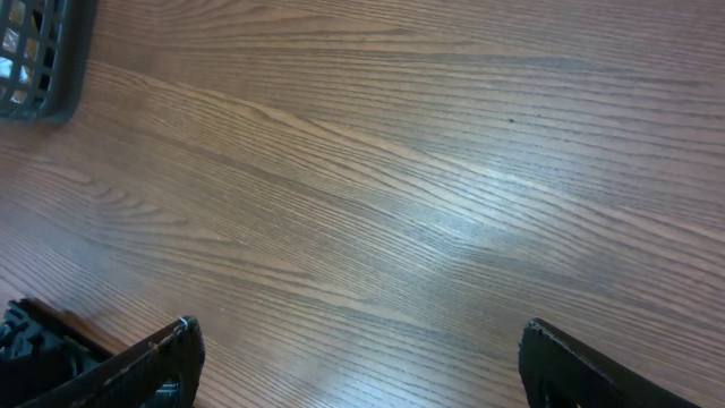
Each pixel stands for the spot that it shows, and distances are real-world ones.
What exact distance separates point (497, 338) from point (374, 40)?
331mm

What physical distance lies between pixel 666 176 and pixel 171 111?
549mm

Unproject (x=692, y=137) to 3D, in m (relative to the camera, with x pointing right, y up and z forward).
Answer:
(0.282, 0.055, 0.308)

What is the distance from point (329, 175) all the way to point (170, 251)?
0.235 meters

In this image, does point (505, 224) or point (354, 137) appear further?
point (354, 137)

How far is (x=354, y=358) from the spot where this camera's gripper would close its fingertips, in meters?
0.315

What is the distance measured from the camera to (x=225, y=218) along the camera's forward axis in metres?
0.445

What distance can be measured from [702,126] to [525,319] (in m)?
0.221

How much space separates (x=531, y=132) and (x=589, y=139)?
0.162 feet

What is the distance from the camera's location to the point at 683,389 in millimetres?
296

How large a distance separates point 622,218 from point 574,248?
4.7 cm

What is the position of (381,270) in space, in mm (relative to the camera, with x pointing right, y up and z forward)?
(23, -70, 381)

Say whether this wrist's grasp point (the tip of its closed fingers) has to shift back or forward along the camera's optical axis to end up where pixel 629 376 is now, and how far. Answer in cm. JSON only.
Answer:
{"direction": "back", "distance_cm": 3.1}

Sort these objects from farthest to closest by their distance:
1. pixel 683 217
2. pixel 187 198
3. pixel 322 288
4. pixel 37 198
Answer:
pixel 37 198 > pixel 187 198 > pixel 322 288 > pixel 683 217

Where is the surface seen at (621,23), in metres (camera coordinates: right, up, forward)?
(0.239, 0.163, 0.331)

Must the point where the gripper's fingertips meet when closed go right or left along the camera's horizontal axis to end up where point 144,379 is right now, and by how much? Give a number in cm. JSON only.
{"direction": "left", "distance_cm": 4.2}

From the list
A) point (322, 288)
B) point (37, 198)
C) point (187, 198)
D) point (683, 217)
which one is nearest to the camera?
point (683, 217)

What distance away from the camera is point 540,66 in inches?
13.74

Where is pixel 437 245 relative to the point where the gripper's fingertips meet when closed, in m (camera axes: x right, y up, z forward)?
(0.078, -0.008, 0.271)

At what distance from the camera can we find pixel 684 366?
0.297 metres

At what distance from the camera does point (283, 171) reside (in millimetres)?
426

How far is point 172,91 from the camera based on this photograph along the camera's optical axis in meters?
0.487

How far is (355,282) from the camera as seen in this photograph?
388 millimetres

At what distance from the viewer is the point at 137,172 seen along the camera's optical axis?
0.495 metres

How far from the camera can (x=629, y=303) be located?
31.2cm

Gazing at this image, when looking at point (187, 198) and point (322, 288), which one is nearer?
point (322, 288)

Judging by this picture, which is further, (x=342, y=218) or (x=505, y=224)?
(x=342, y=218)
